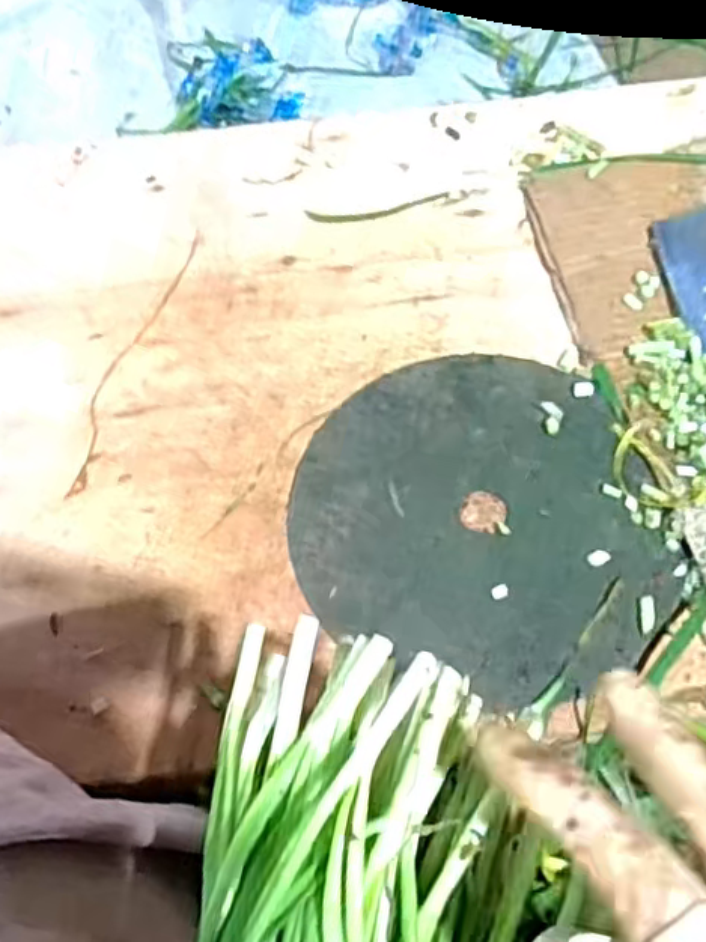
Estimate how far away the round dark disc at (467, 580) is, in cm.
47.8
